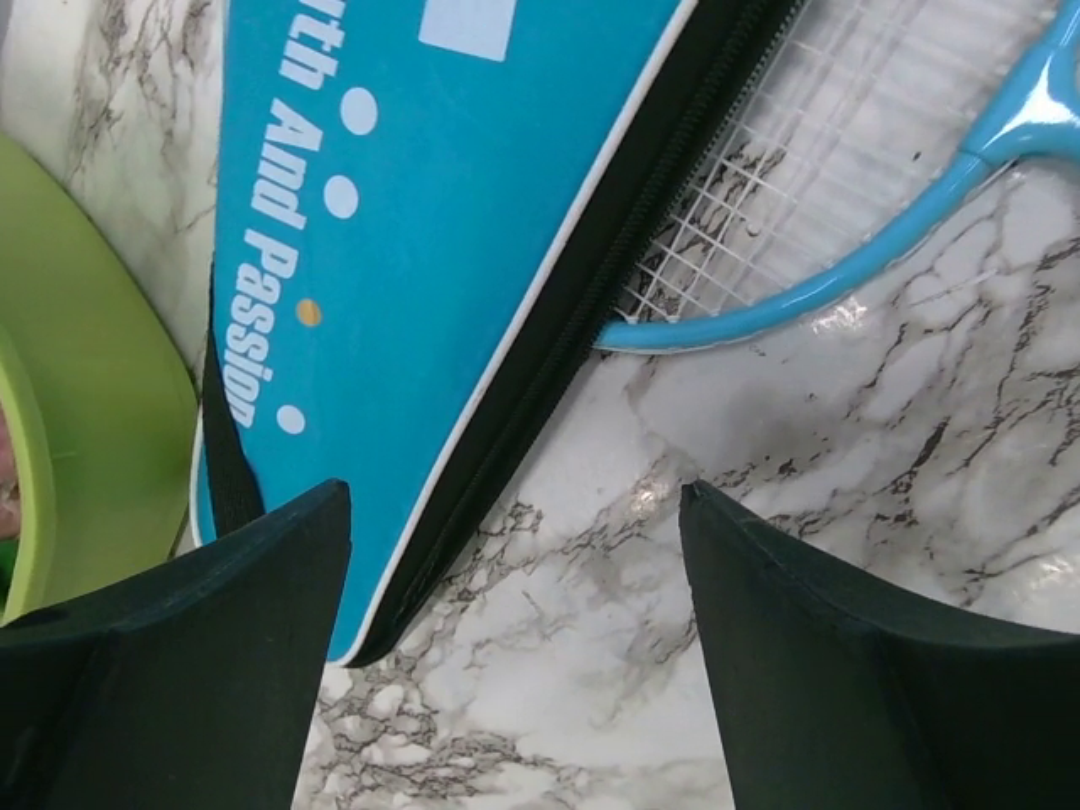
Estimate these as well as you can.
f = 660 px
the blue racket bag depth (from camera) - 17.6 cm
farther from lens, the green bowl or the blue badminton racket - the green bowl
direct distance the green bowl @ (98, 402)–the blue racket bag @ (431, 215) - 15.4 cm
